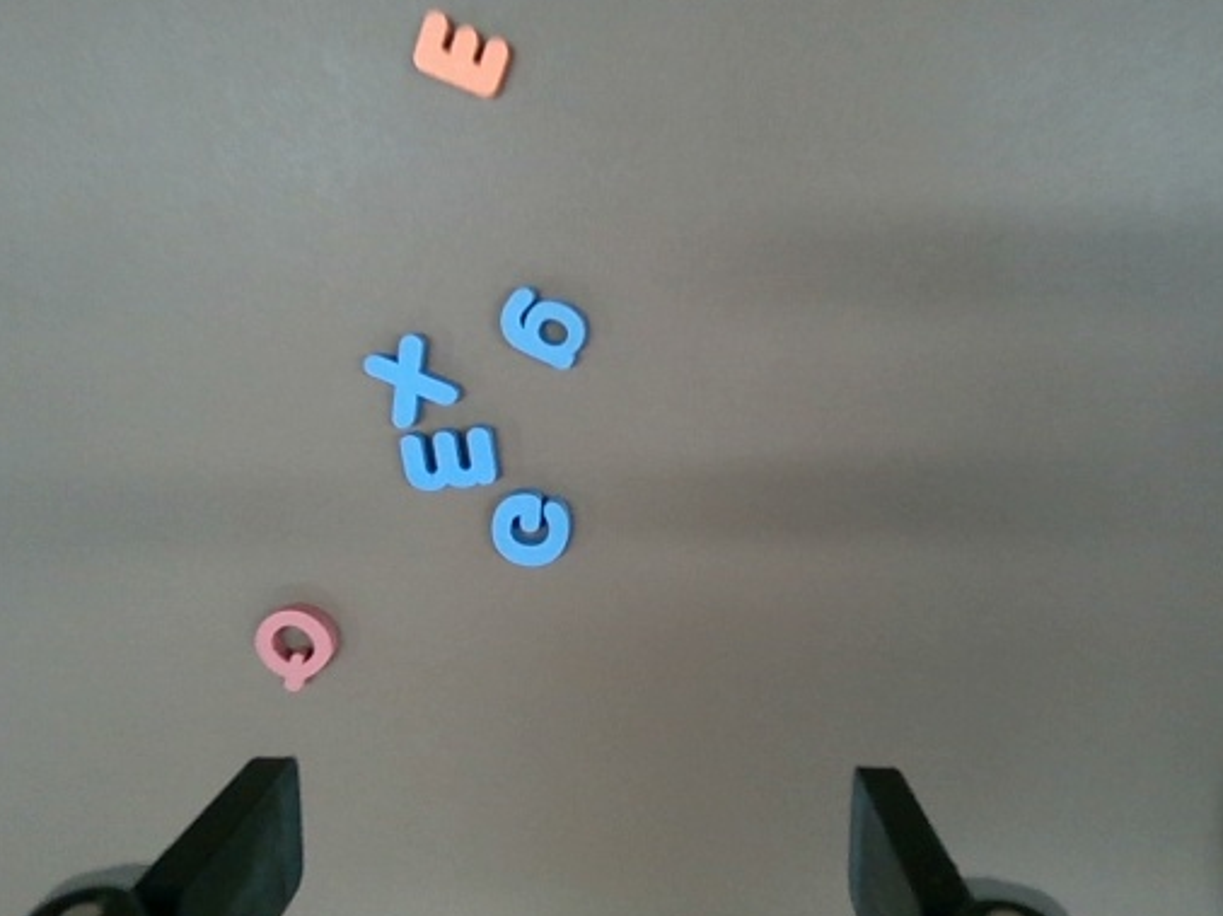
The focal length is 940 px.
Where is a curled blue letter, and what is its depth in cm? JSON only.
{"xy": [535, 525], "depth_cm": 38.7}
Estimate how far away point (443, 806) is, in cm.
43.3
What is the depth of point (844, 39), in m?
0.342
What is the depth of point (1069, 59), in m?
0.343
